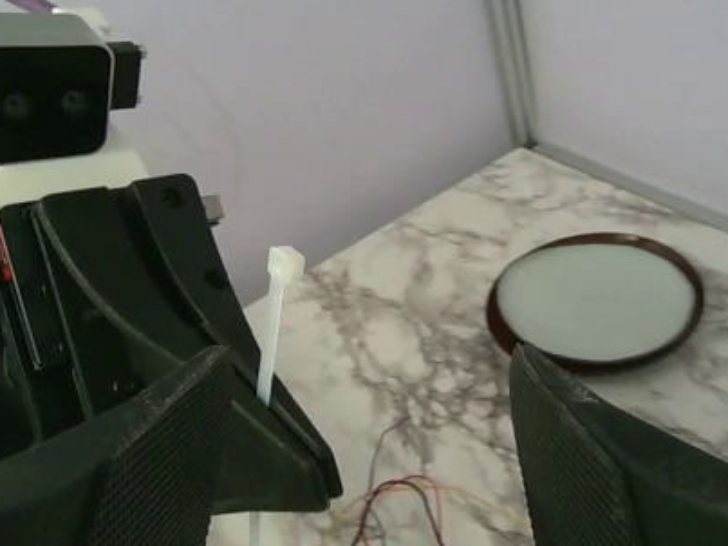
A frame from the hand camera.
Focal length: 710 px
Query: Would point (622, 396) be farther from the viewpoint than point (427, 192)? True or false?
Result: false
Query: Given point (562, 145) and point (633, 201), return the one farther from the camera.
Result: The farther one is point (562, 145).
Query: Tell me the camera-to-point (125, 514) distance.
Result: 8.3 centimeters, roughly.
